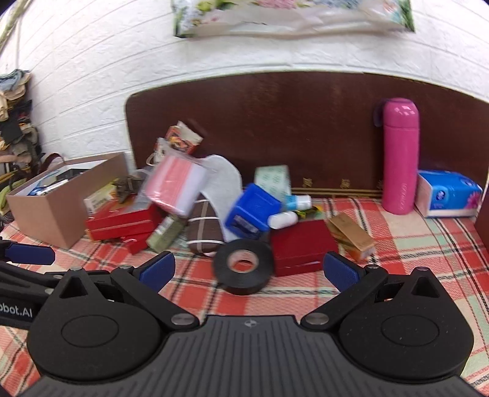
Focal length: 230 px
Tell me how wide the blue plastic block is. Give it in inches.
Around 2.0 in, I'd say.
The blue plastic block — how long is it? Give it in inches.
About 2.9 in.
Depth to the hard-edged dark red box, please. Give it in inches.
Maybe 10.5 in.
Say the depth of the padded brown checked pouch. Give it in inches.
I'd estimate 12.7 in.
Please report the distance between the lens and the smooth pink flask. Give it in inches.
It's 12.1 in away.
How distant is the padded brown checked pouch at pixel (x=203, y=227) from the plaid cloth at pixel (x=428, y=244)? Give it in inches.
It comes to 13.5 in.
